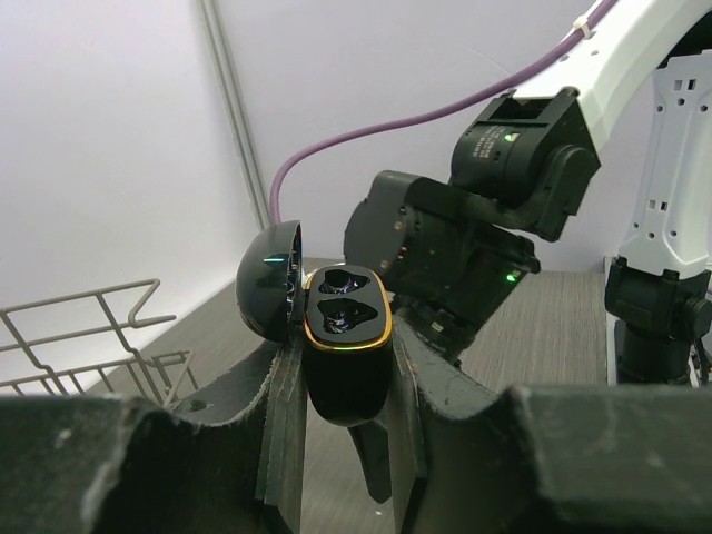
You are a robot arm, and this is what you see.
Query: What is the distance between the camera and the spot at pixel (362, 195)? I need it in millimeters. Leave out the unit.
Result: 906
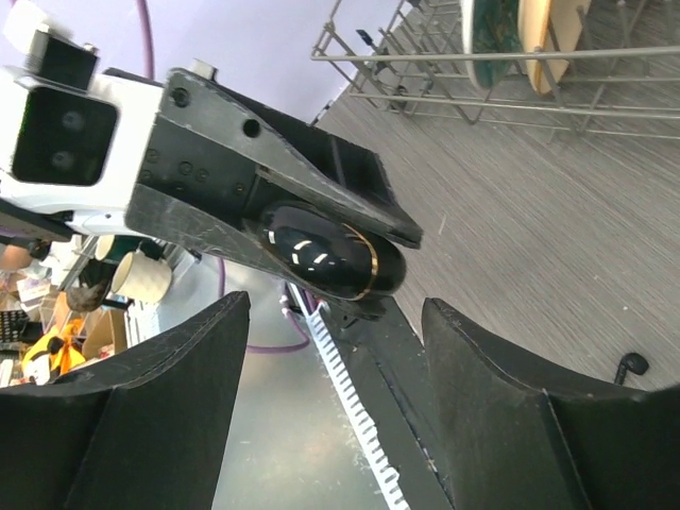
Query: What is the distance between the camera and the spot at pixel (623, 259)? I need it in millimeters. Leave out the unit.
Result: 355
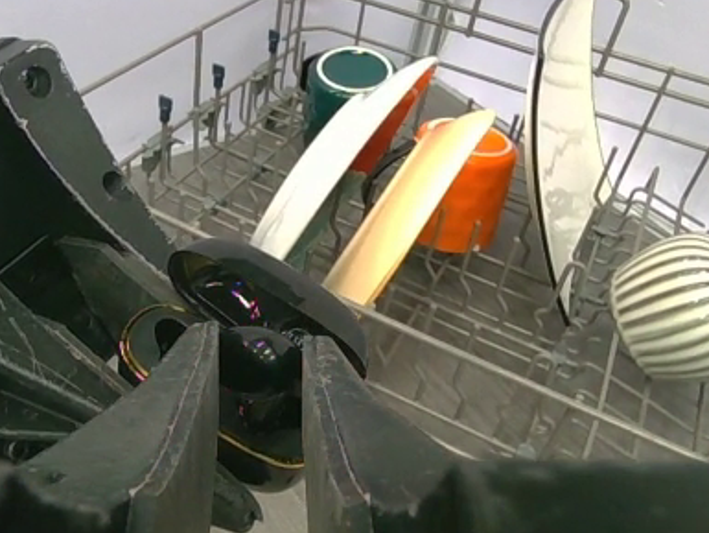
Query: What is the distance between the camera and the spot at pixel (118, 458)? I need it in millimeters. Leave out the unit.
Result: 80
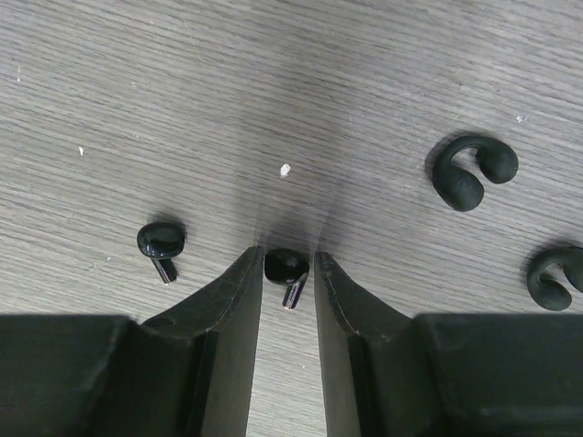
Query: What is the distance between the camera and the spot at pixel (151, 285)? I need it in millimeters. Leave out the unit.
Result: 165
